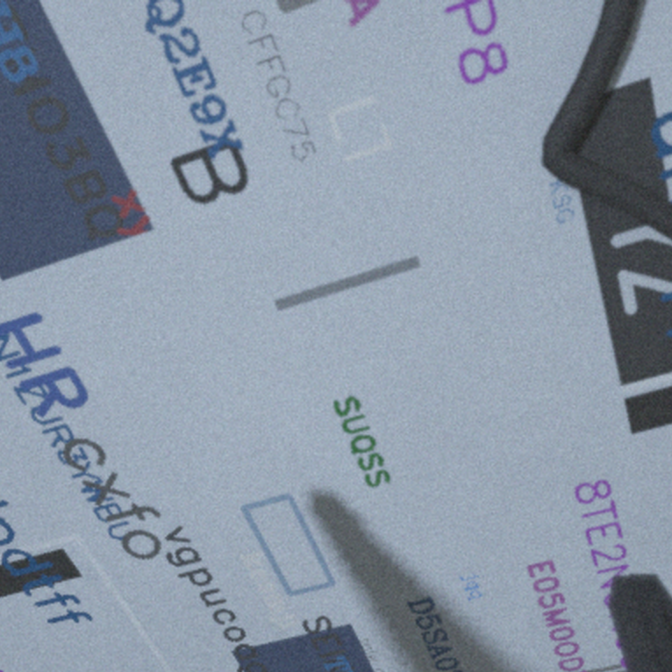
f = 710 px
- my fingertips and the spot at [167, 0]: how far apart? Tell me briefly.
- The Euclidean distance from the gripper fingertips to the spot at [167, 0] is 4.6 inches.
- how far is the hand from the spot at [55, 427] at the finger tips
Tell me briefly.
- The straight-line distance between the gripper tips and the spot at [55, 427] is 4.6 inches.
